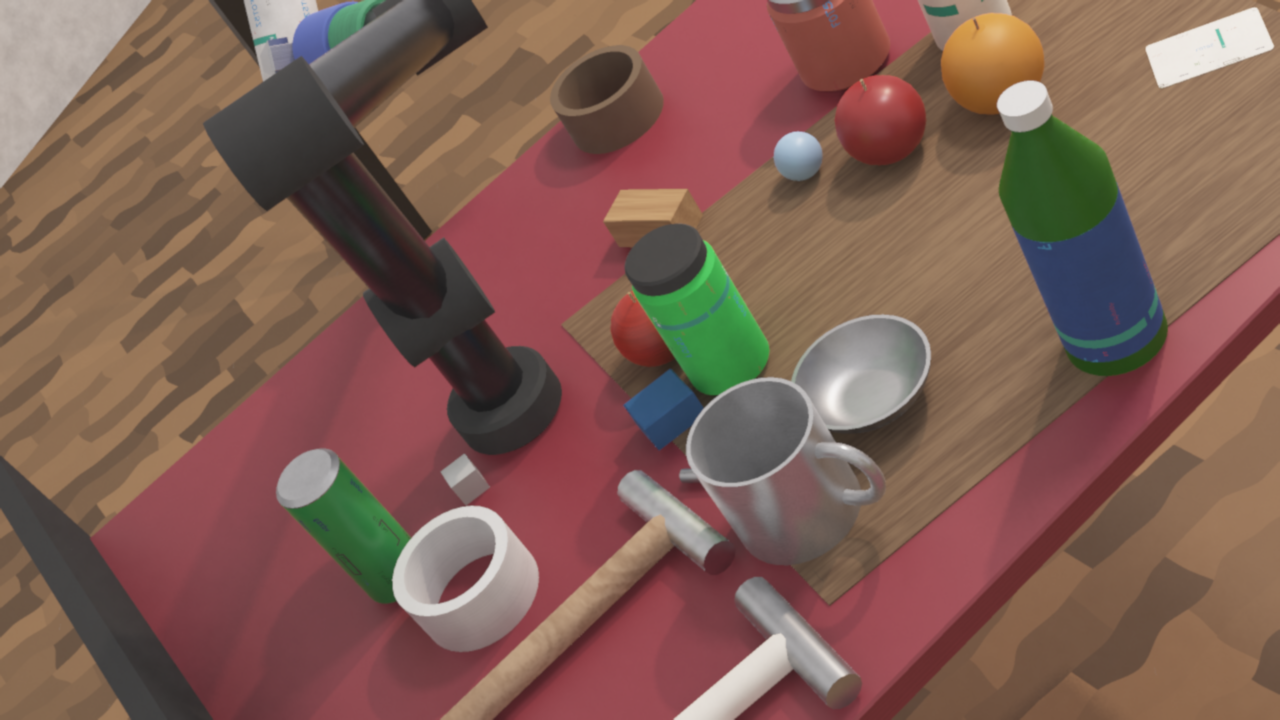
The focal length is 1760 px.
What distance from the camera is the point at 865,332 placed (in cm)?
127.5

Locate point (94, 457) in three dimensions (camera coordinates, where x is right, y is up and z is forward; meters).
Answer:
(-0.864, -0.154, 2.790)

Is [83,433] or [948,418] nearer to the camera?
[948,418]

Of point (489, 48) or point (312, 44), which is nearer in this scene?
point (312, 44)

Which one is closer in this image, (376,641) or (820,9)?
(376,641)

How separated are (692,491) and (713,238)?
26.4cm

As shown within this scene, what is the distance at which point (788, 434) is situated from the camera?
122.5 cm

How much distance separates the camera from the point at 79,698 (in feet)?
7.946

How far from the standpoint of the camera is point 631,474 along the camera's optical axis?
127.9cm

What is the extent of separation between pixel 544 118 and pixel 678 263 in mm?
1655

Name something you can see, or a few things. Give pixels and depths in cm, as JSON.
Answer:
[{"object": "jar", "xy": [696, 308], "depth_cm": 125.7}, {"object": "ball", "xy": [798, 156], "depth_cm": 142.2}]

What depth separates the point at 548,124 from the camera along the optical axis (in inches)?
111.80

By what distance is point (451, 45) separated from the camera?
1512mm

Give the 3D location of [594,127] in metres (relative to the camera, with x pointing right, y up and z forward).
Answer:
(-0.041, 0.209, 1.581)

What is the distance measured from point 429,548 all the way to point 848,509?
32.4 cm

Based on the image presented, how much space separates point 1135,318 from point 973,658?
76.8cm

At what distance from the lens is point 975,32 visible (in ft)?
4.454

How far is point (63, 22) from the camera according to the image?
3675mm
